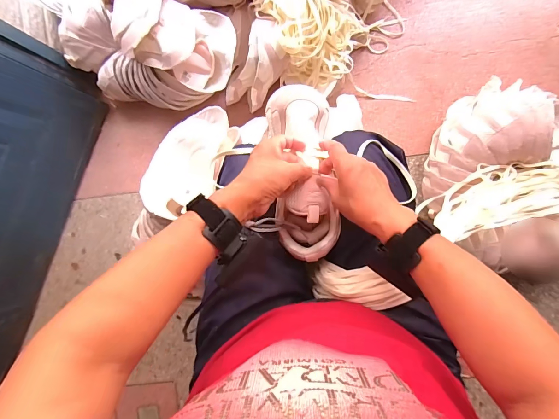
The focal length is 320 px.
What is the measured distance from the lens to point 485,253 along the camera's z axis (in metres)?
0.677

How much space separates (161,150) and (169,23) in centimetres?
33.2

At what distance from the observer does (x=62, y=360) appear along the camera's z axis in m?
0.235

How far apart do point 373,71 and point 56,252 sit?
1.044 meters

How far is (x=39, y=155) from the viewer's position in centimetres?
84.3

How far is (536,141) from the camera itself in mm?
644

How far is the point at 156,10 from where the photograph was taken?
0.737 meters

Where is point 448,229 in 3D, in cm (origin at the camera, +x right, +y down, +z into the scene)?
(30.0, 3.6, 54.6)

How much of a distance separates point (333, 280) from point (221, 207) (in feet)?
0.646

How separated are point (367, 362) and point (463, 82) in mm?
845

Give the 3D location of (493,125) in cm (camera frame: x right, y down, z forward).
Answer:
(46.2, -18.2, 64.6)

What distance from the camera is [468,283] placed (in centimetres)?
26.9

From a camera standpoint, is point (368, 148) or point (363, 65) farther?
point (363, 65)

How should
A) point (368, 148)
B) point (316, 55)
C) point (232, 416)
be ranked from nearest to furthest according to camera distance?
point (232, 416), point (368, 148), point (316, 55)

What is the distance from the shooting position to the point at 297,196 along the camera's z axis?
0.418 metres

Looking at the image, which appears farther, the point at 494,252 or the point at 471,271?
the point at 494,252

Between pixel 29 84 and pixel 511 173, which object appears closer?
pixel 511 173

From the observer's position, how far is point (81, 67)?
0.858 metres

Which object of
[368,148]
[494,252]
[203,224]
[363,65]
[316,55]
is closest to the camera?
[203,224]

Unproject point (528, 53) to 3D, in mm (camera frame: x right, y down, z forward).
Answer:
(661, -416, 783)

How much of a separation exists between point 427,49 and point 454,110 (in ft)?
0.741

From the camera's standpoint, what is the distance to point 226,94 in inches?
35.11

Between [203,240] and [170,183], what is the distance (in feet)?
0.981
